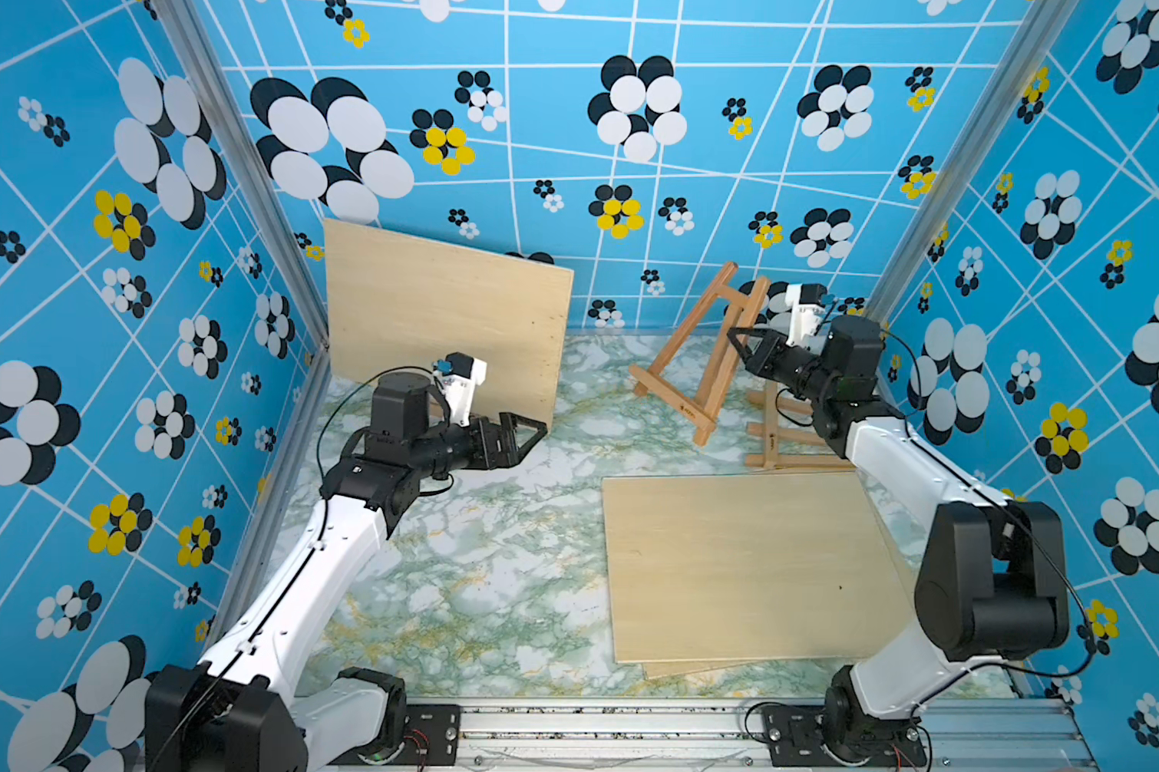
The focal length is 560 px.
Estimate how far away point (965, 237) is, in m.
0.96
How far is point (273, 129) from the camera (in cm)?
92.4
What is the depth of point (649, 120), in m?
0.93
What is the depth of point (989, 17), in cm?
79.9
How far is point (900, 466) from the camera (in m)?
0.57
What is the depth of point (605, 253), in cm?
112.2
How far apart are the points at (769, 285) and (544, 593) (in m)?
0.58
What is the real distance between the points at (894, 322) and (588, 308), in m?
0.64
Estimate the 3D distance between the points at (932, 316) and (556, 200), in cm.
73.1
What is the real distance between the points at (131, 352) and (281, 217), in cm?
40.6
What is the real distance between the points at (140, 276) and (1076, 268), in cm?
125.3
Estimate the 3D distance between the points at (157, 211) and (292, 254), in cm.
31.6
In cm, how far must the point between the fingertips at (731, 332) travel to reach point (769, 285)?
8.9
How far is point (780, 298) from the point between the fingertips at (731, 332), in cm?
9.7
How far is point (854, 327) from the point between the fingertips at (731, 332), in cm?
20.5
